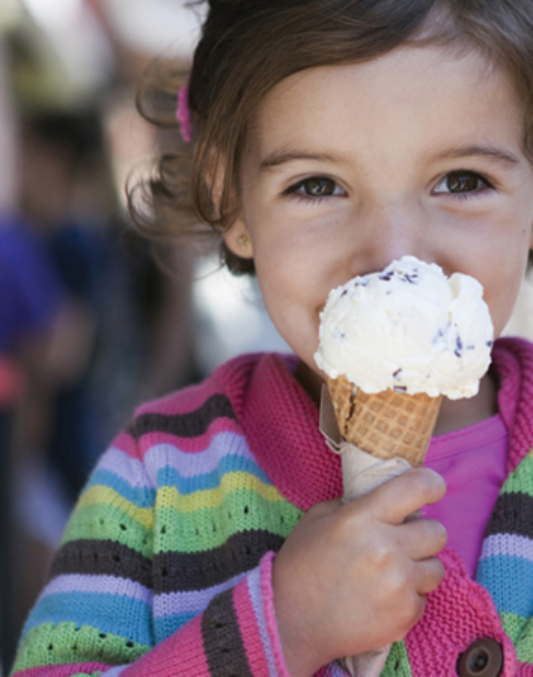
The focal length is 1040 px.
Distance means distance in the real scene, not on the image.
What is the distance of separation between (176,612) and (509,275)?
0.68 metres

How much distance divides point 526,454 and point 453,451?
0.11 meters

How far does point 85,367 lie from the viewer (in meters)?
5.21

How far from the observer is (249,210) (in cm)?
162

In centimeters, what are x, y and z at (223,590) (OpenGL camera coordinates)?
(-6, -34, -141)

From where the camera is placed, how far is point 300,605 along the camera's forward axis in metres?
1.28

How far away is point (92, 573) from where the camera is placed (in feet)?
4.92

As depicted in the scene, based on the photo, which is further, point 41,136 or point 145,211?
point 41,136

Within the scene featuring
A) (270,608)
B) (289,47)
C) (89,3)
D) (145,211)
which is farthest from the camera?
(89,3)

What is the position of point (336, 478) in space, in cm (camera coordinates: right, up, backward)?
(10, -20, -153)

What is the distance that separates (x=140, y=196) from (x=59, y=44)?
8.32m

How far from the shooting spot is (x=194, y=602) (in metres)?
1.48

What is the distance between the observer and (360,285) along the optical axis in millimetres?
1341

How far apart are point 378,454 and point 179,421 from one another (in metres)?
0.44

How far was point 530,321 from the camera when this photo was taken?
4.82 m

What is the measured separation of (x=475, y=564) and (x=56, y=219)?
4.57 m

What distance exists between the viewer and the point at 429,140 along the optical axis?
1428 millimetres

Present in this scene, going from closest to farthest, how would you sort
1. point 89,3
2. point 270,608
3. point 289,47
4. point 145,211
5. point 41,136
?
point 270,608, point 289,47, point 145,211, point 41,136, point 89,3

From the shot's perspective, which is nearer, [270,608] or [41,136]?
[270,608]

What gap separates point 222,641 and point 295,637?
0.30 ft

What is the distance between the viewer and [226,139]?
165cm

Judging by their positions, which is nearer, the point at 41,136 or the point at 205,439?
the point at 205,439

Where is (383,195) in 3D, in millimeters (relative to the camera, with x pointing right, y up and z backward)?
(160, 197, -1437)
